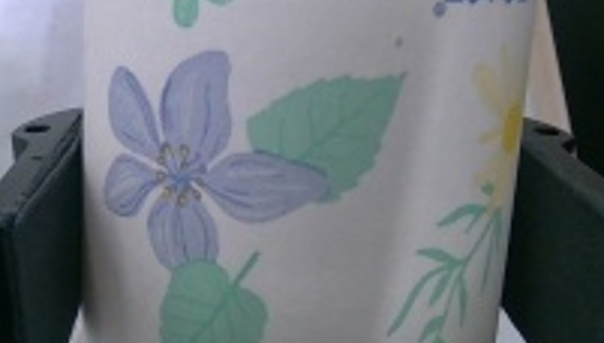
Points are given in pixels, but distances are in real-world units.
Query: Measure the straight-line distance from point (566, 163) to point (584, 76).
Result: About 9.6 inches, straight-line.
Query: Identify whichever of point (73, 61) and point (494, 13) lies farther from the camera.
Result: Looks like point (73, 61).
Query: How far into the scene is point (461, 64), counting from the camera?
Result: Roughly 2.5 inches from the viewpoint.
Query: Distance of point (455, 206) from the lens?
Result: It's 2.7 inches away.
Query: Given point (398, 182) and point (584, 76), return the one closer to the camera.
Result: It's point (398, 182).
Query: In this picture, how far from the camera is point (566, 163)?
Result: About 3.4 inches from the camera.
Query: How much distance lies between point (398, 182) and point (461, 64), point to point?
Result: approx 0.5 inches
